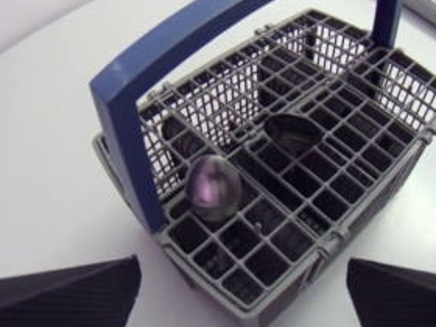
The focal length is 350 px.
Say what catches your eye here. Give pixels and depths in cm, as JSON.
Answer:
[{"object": "spoon", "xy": [216, 185], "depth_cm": 16.3}]

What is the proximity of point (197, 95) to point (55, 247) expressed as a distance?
0.672 ft

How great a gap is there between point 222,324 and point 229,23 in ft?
0.73

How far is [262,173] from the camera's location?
194mm

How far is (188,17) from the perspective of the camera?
12.0 centimetres

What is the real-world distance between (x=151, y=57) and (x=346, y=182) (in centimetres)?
12.6

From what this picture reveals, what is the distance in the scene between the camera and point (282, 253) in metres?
0.17

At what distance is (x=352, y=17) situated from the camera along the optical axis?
472 mm

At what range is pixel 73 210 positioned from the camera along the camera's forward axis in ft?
1.09

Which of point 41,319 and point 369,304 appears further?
point 369,304

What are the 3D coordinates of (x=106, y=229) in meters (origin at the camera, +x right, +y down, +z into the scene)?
(-0.105, 0.061, 0.317)

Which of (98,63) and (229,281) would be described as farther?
(98,63)

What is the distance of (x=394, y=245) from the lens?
275mm

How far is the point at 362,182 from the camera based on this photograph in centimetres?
19.3

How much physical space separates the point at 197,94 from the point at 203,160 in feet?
0.30

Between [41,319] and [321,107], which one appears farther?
[321,107]

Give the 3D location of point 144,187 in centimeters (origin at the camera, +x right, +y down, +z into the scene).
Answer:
(-3.2, 1.0, 14.9)

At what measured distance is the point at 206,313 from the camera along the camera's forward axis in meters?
0.26
